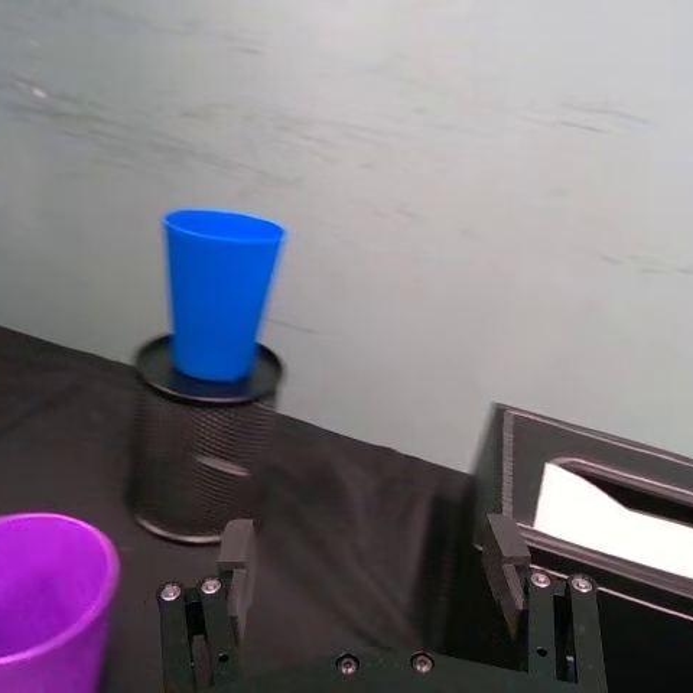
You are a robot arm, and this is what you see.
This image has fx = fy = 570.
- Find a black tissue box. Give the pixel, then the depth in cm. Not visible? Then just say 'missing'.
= (648, 536), 25.7 cm
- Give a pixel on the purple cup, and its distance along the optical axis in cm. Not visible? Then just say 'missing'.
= (6, 608), 21.5 cm
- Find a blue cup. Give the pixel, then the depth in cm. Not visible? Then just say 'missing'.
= (218, 296), 28.2 cm
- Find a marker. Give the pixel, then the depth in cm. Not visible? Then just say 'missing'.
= missing
